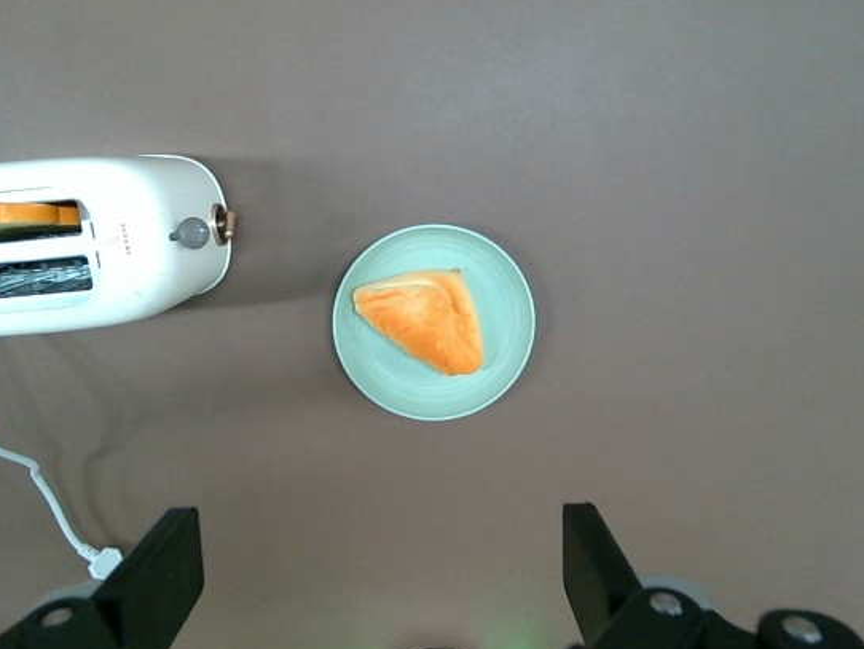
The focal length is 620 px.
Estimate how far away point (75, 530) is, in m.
0.668
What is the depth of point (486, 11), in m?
0.575
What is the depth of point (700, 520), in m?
0.677
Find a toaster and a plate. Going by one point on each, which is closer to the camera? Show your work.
Toaster: pixel (144, 241), depth ≈ 44.9 cm
Plate: pixel (399, 383), depth ≈ 62.9 cm
Comparison: 44.9 < 62.9
Answer: toaster
